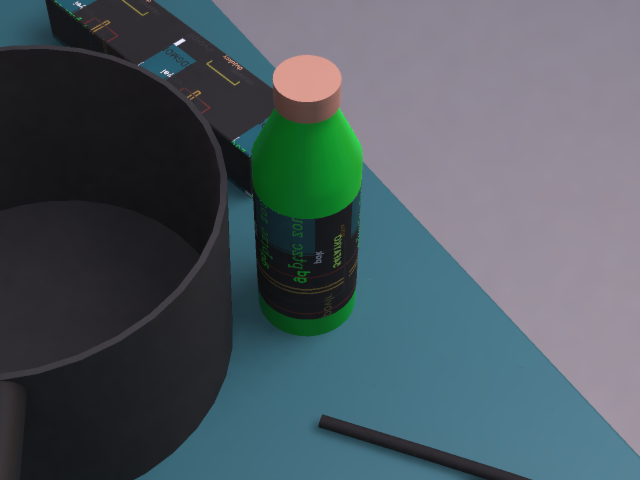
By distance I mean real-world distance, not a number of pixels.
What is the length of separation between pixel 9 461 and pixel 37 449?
2.92 inches

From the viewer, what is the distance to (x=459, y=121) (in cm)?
202.2

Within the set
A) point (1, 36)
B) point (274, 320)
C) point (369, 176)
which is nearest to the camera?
point (274, 320)

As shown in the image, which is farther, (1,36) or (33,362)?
(1,36)

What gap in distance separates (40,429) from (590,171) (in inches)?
61.41

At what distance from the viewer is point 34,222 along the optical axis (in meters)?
0.671

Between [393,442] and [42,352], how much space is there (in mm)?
186

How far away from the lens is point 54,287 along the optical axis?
64.2 cm

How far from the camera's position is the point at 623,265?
1827mm

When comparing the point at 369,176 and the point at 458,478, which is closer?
the point at 458,478

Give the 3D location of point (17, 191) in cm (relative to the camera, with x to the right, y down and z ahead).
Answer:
(-16.9, -2.7, 67.0)

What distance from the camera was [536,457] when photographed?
583mm

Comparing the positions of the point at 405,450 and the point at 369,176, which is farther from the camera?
the point at 369,176

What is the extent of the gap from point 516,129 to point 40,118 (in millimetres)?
1464

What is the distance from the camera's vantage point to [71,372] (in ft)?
1.586

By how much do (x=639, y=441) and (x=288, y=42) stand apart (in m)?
0.950

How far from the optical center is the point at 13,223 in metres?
0.670

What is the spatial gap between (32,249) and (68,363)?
19.4 cm

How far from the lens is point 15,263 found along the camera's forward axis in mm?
652

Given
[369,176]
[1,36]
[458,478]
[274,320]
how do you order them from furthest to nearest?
[1,36], [369,176], [274,320], [458,478]

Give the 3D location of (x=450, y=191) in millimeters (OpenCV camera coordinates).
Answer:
(209, -78, 1921)

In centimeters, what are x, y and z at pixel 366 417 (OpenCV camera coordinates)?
(2.3, 8.9, 59.7)

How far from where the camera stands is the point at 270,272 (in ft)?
1.960
